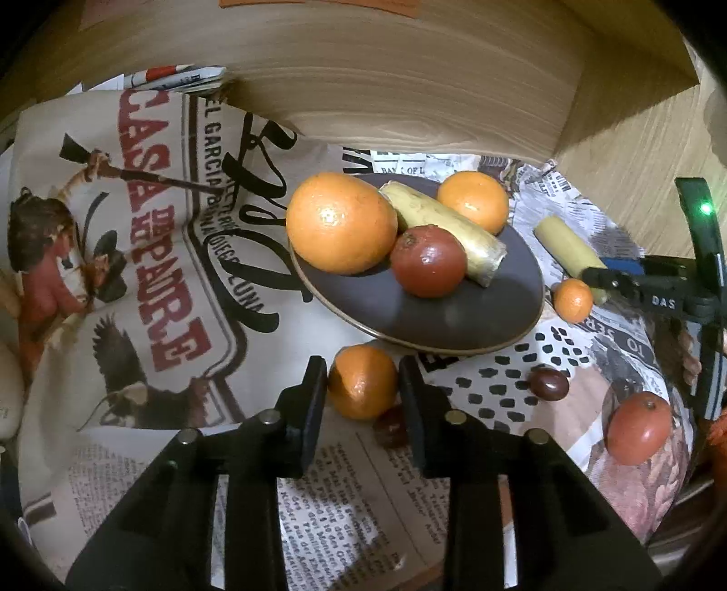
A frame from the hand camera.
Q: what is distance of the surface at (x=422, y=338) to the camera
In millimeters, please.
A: 140 millimeters
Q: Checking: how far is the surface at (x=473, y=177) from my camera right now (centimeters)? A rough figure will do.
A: 20 centimeters
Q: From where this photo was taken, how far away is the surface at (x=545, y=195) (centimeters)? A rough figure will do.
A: 39 centimeters
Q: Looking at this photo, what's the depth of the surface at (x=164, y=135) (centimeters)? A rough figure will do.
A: 13 centimeters
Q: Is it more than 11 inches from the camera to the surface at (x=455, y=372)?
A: no
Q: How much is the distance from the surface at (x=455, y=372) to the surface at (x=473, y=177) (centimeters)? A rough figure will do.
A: 15 centimeters
